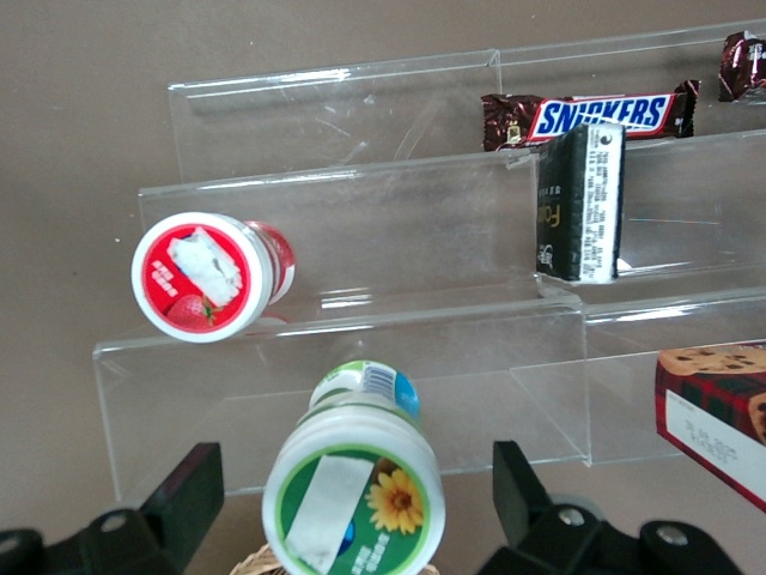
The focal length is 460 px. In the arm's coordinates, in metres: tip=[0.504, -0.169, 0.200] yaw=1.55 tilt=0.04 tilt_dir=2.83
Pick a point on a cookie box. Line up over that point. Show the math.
Cookie box: pixel (711, 388)
Spot straight below the gripper: (359, 446)
Gap right in the picture: about 0.135 m
Gap up in the picture: about 0.010 m
Picture right, in the arm's axes = (cos(yaw), sin(yaw)) = (cos(1.55), sin(1.55)) = (0.021, 1.000)
Picture up, in the arm's axes = (-sin(yaw), cos(yaw)) = (-1.000, 0.021)
Move = gap right * picture right + gap up * picture up = 0.135 * (0.021, 1.000) + 0.010 * (-1.000, 0.021) = (-0.007, 0.135) m
Goal = tip + move = (0.504, -0.169) + (-0.007, 0.135) = (0.497, -0.034) m
Distance to move = sqrt((-0.007)^2 + 0.135^2) = 0.135 m
Lined up already (within 0.02 m)? 0.135 >= 0.02, so no
